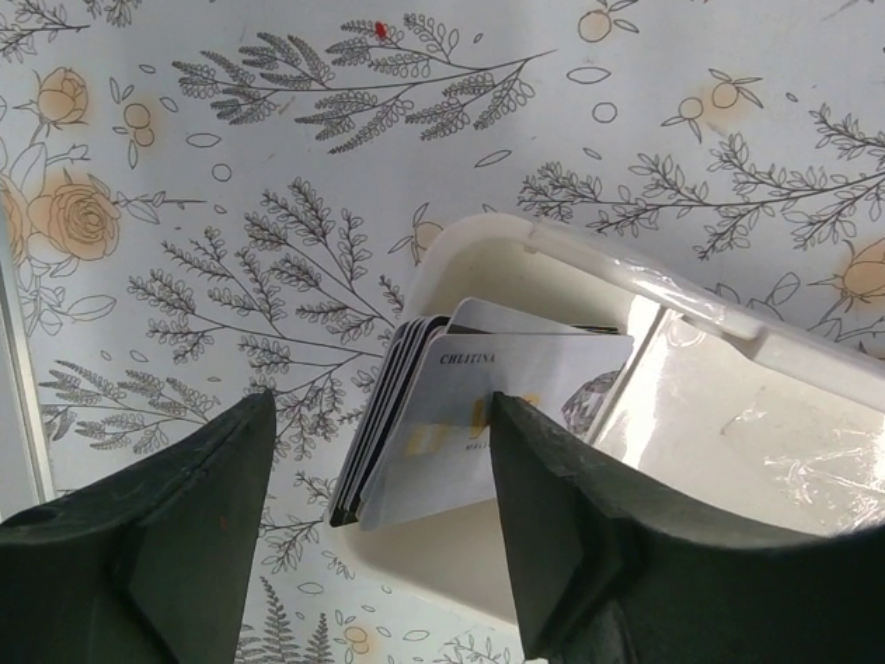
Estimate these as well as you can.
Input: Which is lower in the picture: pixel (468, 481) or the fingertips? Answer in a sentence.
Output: Pixel (468, 481) is lower in the picture.
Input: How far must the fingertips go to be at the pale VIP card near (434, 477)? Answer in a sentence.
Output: The distance from the fingertips to the pale VIP card near (434, 477) is 20mm.
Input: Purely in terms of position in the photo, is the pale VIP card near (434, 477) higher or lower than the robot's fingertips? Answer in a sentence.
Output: The pale VIP card near (434, 477) is lower in the photo.
